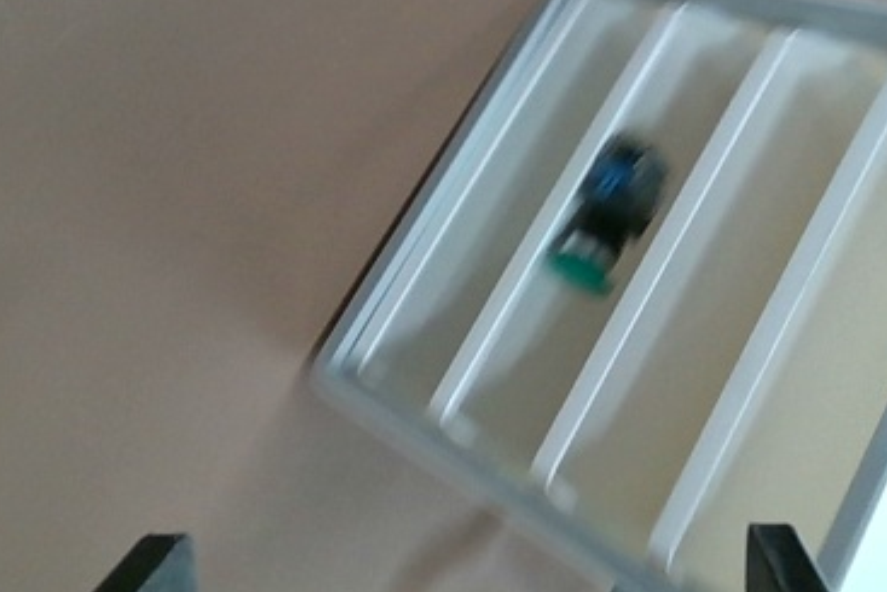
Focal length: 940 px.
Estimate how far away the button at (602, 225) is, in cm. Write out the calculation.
Real size: about 8.0 cm
Opposite edges: (570, 279), (650, 146)
Size in the image = sqrt((650 - 570)^2 + (279 - 146)^2) = 155 px
Depth = focal length * real size / size in the image = 940 * 8.0 / 155 = 48.5 cm
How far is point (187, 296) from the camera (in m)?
0.440
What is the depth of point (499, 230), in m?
0.521
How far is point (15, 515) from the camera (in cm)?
40.8
